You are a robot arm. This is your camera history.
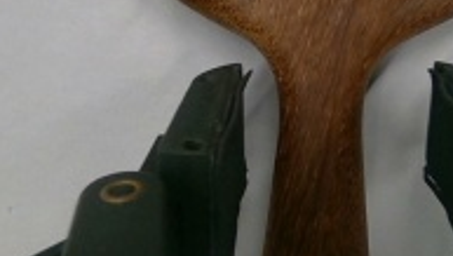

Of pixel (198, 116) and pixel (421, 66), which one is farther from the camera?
It's pixel (421, 66).
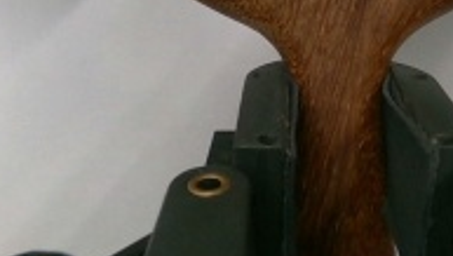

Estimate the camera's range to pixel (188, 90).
Depth: 19.7 centimetres.
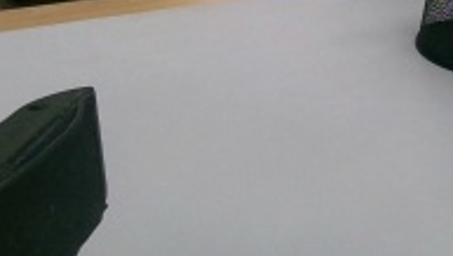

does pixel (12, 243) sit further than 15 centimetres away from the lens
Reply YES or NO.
NO.
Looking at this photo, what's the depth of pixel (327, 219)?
23.4 centimetres.
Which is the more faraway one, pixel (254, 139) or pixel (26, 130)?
Pixel (254, 139), it's more distant.
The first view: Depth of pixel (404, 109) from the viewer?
About 11.4 centimetres.
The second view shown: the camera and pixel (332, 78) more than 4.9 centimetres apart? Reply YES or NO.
YES.
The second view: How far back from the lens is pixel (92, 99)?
Depth: 20.5 centimetres.
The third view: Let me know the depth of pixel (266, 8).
Looks like 43.3 centimetres.
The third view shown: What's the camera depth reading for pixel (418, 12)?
The depth is 42.5 centimetres.
